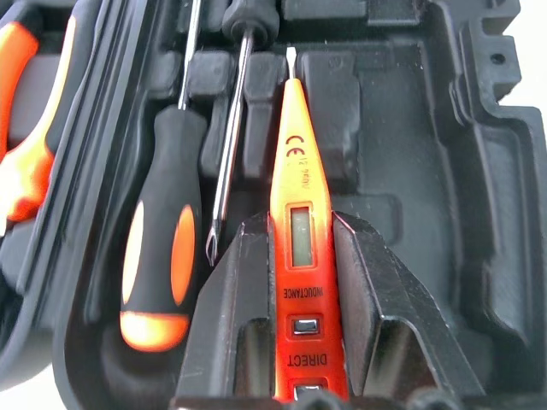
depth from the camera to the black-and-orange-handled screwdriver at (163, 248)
About 4.2 inches from the camera.

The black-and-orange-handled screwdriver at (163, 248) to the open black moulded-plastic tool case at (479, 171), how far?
Somewhere around 4.1 inches.

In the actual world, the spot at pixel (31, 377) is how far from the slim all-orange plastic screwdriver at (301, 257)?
Roughly 4.1 inches.

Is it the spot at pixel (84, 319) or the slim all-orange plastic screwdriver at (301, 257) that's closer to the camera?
Should be the slim all-orange plastic screwdriver at (301, 257).

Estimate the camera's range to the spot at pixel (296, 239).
Maybe 3.4 inches.

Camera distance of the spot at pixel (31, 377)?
About 4.4 inches from the camera.

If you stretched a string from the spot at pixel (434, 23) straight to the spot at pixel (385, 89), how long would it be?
It comes to 1.2 inches.

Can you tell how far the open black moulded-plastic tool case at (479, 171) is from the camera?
4.2 inches, roughly.

